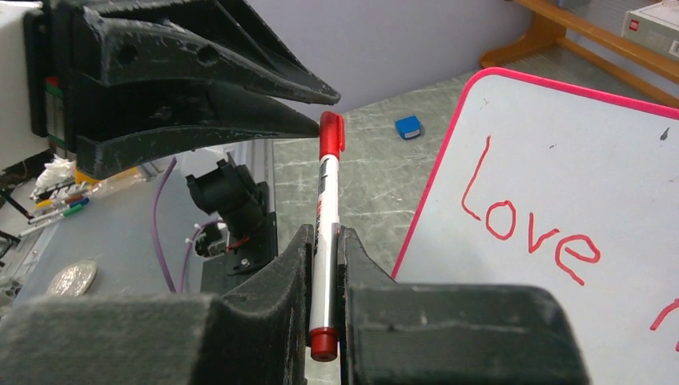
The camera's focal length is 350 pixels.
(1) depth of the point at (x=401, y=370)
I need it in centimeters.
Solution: 2.9
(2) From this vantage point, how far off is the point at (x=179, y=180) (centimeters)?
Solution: 76.4
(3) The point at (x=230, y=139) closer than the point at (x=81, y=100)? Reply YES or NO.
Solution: NO
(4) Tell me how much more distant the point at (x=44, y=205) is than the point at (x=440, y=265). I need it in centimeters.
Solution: 49.6
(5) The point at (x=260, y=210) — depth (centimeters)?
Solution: 57.8
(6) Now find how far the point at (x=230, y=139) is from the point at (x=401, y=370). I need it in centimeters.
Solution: 16.9
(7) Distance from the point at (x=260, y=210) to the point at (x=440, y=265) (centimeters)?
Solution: 34.3
